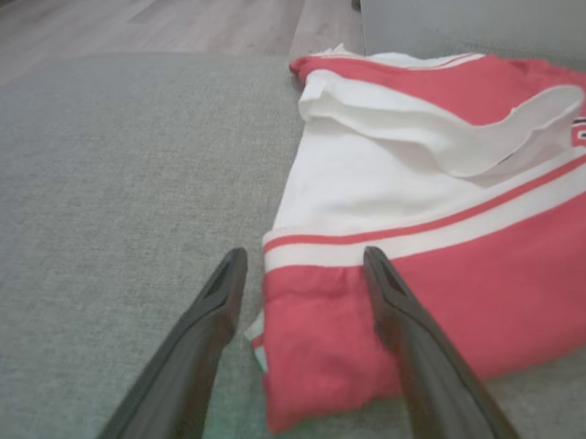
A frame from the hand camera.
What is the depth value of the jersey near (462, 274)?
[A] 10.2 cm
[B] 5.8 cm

[A] 10.2 cm

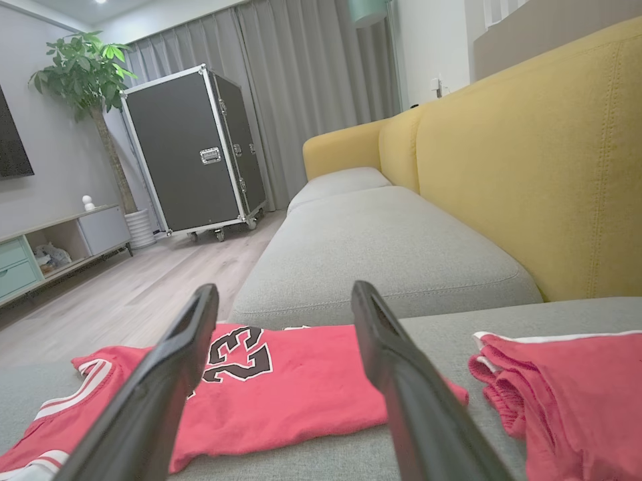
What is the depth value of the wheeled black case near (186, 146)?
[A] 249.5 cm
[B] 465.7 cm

[A] 249.5 cm

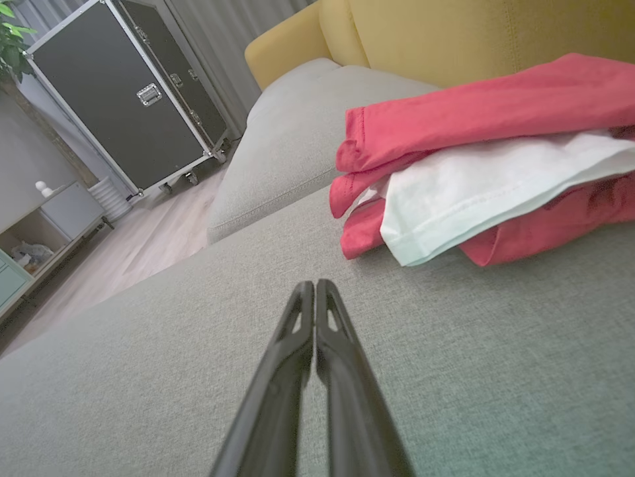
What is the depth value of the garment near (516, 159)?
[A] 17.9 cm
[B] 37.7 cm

[A] 17.9 cm

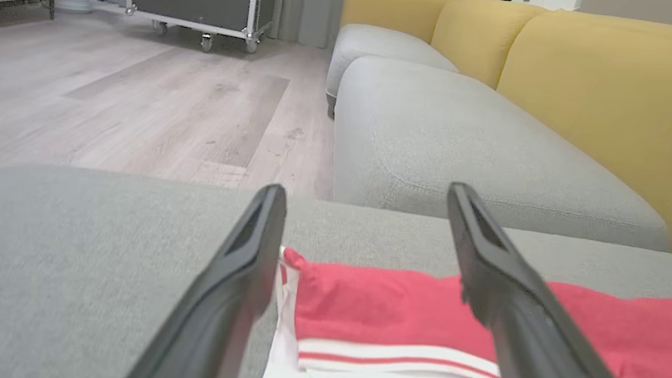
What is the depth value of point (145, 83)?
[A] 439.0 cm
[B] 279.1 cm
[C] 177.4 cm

[C] 177.4 cm

